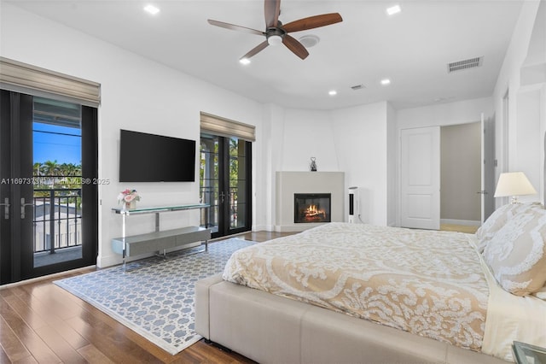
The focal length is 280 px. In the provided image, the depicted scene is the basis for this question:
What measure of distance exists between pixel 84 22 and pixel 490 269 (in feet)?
14.7

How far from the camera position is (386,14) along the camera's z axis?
3.00 metres

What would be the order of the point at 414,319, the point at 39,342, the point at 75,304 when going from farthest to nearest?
the point at 75,304 > the point at 39,342 > the point at 414,319

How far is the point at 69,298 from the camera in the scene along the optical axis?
8.70 ft

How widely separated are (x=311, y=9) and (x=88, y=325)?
355cm

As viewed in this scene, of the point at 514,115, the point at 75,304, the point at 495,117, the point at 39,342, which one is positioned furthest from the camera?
the point at 495,117

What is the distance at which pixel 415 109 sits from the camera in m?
6.66

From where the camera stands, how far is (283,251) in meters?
1.96

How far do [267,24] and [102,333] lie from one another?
306 cm

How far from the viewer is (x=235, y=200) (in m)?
5.97

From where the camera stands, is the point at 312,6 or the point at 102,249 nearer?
the point at 312,6

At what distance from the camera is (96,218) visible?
3.66 meters

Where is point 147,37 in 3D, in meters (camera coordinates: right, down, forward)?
(-1.61, -1.85, 3.52)

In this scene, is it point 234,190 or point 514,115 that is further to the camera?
point 234,190

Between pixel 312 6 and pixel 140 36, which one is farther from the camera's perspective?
pixel 140 36

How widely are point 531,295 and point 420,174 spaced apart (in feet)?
19.3

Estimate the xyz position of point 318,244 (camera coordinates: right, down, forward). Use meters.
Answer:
(0.37, 0.50, 2.21)

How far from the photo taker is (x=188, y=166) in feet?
15.1

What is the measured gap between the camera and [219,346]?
1887mm

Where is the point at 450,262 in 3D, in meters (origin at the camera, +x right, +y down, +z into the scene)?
(1.11, 0.50, 1.73)

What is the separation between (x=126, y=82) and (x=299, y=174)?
389cm

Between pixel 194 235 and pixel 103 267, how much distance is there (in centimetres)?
119

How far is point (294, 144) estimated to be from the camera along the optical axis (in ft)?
21.8
